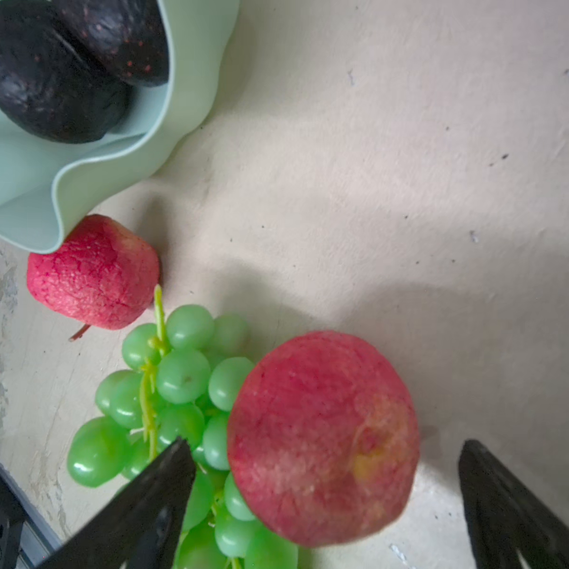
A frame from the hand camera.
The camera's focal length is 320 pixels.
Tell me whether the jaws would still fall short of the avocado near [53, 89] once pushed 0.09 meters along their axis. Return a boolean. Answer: True
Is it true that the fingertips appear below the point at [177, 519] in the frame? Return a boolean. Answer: False
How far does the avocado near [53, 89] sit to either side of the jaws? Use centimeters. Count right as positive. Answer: -12.7
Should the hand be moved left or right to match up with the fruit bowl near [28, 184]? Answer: left
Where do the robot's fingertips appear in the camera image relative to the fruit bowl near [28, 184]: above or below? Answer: Below
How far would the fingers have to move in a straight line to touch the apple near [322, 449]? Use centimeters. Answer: 2.0
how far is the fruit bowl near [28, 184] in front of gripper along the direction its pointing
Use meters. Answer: 0.122
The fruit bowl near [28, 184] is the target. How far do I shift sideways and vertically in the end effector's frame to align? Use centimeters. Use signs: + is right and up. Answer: [-16.3, 5.2]
